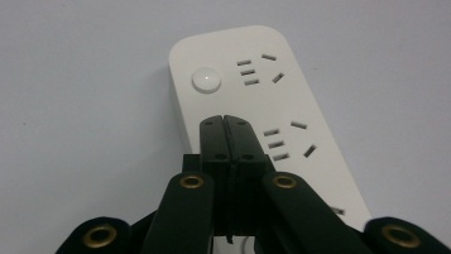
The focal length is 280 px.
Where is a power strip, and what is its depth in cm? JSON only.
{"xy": [238, 76], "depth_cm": 14.3}
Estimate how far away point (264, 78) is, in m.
0.143
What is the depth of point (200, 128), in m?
0.102
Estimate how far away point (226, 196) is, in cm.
8.4
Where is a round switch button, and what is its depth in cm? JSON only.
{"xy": [206, 78], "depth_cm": 14.0}
